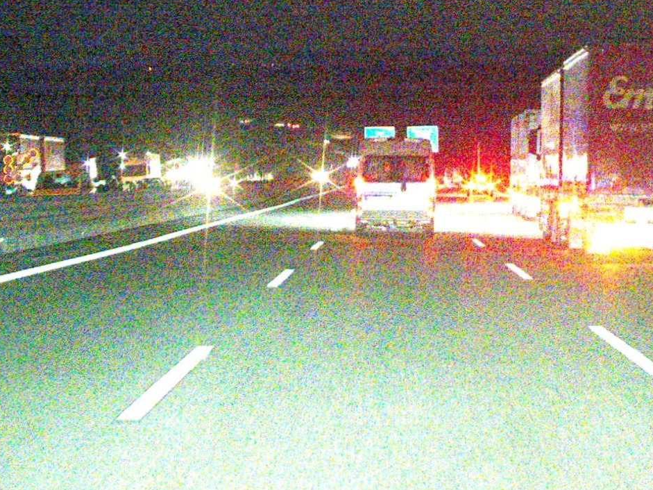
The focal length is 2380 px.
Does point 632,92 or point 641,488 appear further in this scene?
point 632,92

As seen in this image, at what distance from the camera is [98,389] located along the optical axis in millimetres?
17269

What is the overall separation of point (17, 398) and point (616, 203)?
27259mm

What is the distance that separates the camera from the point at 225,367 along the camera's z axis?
1894 centimetres

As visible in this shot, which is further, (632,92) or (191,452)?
(632,92)

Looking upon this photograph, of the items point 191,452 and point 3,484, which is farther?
point 191,452

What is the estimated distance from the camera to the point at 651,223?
42.5 m

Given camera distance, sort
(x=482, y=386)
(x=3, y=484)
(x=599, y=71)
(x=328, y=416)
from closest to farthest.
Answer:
(x=3, y=484) < (x=328, y=416) < (x=482, y=386) < (x=599, y=71)

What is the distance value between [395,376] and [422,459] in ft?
17.3

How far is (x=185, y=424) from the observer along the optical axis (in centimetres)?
1484

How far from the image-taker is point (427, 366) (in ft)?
62.8

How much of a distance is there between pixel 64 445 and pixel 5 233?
28240 mm

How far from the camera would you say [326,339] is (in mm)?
22735

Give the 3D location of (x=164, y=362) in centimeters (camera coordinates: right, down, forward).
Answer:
(-132, 96, 1959)

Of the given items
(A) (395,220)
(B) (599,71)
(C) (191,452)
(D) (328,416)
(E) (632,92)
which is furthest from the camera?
(A) (395,220)

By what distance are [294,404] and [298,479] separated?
3.94m

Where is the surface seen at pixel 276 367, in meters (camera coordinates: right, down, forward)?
(-0.39, 0.97, 18.95)

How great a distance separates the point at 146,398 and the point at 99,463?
3.83 m

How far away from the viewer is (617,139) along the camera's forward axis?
4193 centimetres

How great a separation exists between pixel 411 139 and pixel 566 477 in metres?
46.4

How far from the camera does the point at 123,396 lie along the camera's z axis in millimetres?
16469

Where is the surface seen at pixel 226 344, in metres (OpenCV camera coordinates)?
(-0.91, 0.90, 21.66)

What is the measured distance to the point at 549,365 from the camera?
19713 mm
